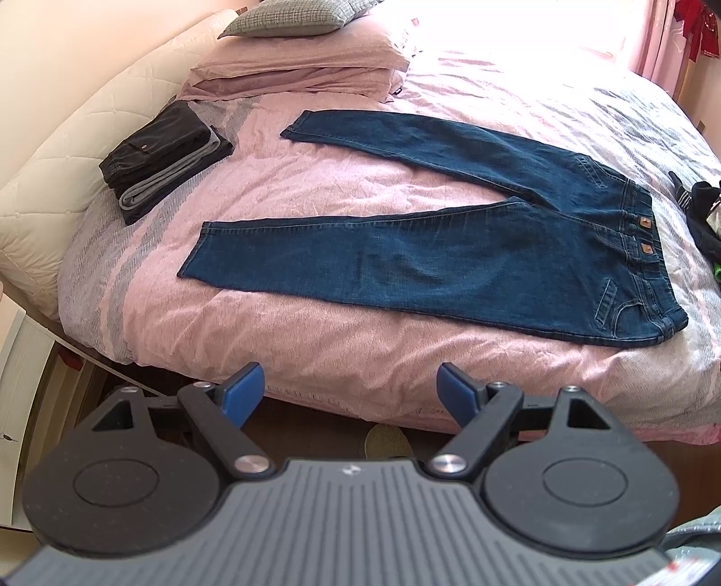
> What is the true 3D distance from pixel (452, 242) to pixel (629, 266)?
(A) 15.2 cm
(B) 33.3 cm
(B) 33.3 cm
> What is the depth value of pixel (311, 290)?
(A) 47.3 cm
(B) 22.4 cm
(C) 211.7 cm
(D) 100.1 cm
(A) 47.3 cm
> From the camera, how far is pixel (629, 266)?
(A) 43.5 cm
(B) 90.4 cm
(A) 43.5 cm
> Depth of pixel (222, 219) from the viewer?
(A) 61.6 cm
(B) 42.7 cm
(A) 61.6 cm
> Tell me: pixel (184, 266) or pixel (600, 69), which is nearer the camera?
(A) pixel (184, 266)
(B) pixel (600, 69)
(A) pixel (184, 266)
> 140 cm — is pixel (271, 81) closer than that to the camera?
(A) Yes
(B) No
(A) Yes
> i need the depth for pixel (452, 242)
(A) 49.9 cm
(B) 82.9 cm
(A) 49.9 cm
